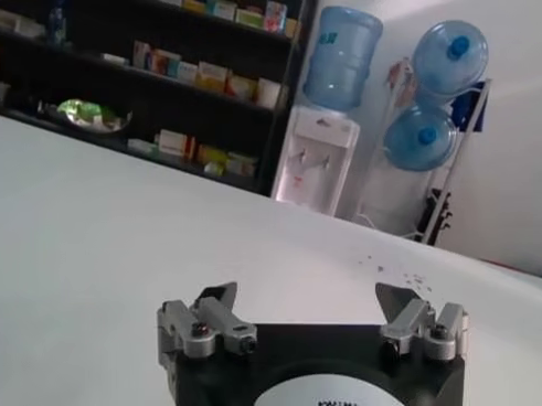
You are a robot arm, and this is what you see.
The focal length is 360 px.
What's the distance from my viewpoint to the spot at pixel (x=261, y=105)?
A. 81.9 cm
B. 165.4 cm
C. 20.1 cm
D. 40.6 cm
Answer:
B.
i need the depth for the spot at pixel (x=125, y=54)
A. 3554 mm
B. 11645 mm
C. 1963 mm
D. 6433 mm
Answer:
C.
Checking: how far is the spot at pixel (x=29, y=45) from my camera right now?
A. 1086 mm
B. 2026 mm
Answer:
B.
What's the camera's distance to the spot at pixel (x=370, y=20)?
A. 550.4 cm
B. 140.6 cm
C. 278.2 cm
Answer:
B.
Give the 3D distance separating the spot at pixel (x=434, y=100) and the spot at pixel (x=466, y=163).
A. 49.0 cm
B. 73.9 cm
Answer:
A.
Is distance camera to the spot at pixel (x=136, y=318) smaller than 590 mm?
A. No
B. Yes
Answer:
B.
